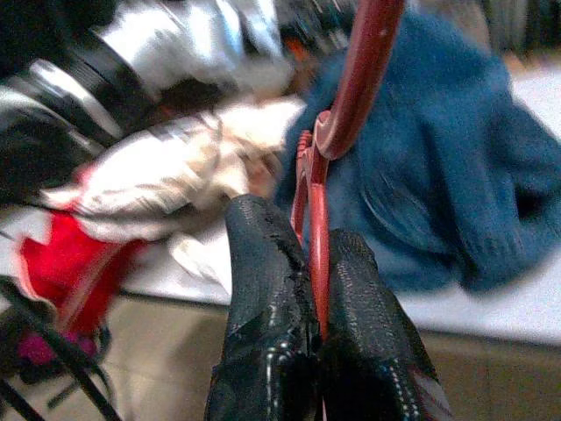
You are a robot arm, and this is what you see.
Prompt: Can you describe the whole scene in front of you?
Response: A pale surface is covered with crumpled fabric, including a big blue piece on the right and cream and red pieces on the left. Black gripper fingers and a glossy red curved part are in the foreground, with a dark and silver mechanical-looking shape at the upper left. Much of the background is blurry, and a tan floor shows below the surface.

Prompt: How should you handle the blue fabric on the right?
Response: Pinch a loose fold gently and lift it slowly so it doesn't snag or drag other things along.

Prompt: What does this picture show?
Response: It shows a close view of dark gripper fingers and a red curved part in front of a pale surface piled with crumpled cloth.

Prompt: Tell me how far it is between pixel [320, 134] and the jeans seen at [421, 175]. (Unit: centimetres)
Response: 21.7

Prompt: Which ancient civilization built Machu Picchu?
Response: The Inca

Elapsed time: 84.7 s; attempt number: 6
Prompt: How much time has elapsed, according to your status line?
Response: The elapsed time is 84.7 s.

